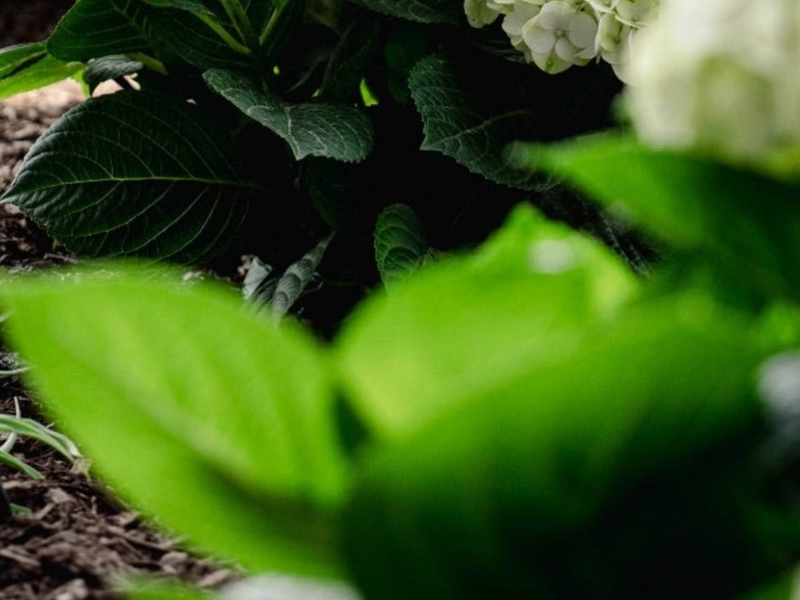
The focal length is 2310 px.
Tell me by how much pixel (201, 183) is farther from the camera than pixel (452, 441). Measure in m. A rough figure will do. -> roughly 0.6 meters
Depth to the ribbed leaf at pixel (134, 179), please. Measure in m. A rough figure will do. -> roughly 1.5 meters
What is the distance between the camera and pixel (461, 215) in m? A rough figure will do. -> roughly 1.4 meters
